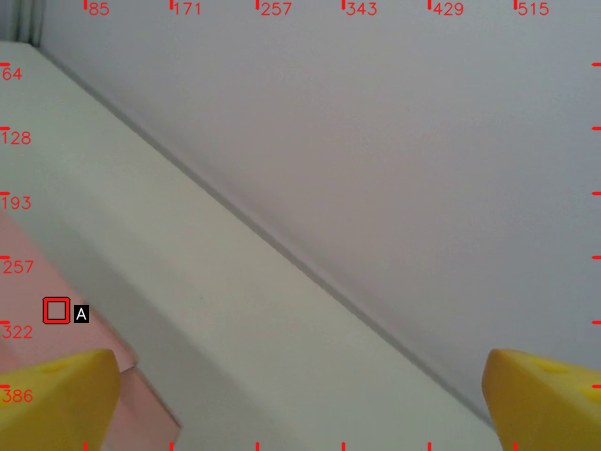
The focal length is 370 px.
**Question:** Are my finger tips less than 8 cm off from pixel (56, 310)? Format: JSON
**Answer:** {"value": false}

